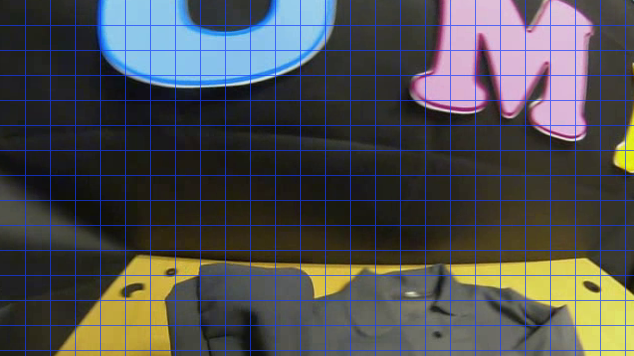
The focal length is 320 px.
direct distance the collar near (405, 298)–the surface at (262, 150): 33.6 cm
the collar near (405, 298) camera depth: 45.7 cm
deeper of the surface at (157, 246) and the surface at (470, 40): the surface at (157, 246)
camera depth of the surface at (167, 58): 33.3 cm
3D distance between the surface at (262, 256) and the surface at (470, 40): 50.3 cm
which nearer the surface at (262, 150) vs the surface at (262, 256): the surface at (262, 150)
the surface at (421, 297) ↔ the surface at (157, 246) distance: 45.5 cm
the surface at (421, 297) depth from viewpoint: 46.1 cm
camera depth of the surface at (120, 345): 29.4 cm
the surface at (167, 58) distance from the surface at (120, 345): 41.7 cm
